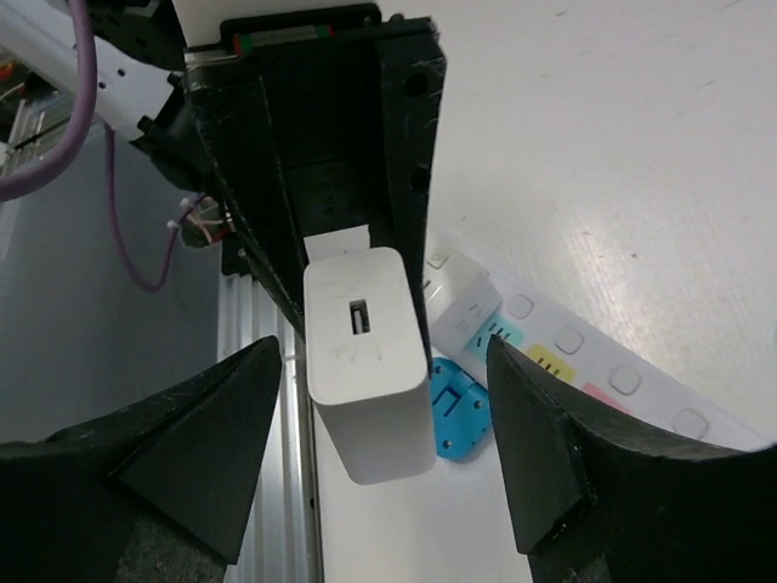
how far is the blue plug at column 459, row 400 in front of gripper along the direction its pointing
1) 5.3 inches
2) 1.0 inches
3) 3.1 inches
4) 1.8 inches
3
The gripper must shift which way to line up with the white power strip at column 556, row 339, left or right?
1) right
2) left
1
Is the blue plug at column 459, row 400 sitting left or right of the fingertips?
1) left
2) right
2
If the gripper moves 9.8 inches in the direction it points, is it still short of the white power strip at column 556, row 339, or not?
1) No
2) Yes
1
